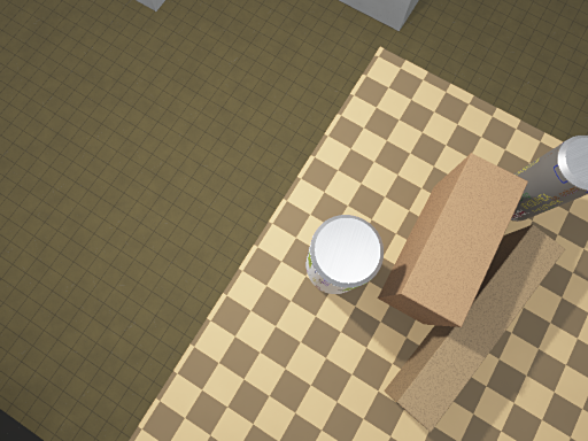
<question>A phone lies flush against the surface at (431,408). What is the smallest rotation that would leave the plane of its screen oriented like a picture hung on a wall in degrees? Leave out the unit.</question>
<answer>90</answer>
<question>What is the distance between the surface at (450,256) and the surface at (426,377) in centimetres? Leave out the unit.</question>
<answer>12</answer>
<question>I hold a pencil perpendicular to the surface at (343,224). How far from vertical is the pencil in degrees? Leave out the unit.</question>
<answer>2</answer>
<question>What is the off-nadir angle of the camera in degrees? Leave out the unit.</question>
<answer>13</answer>
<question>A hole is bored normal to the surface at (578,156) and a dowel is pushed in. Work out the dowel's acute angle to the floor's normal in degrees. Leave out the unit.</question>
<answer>0</answer>
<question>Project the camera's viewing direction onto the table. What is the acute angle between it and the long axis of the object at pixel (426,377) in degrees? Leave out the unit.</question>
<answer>41</answer>
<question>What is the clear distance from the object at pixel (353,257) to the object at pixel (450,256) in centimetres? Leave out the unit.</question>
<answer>3</answer>
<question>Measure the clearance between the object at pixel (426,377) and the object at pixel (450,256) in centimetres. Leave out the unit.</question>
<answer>1</answer>
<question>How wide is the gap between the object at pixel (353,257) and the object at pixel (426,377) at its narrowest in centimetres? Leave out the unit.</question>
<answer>10</answer>
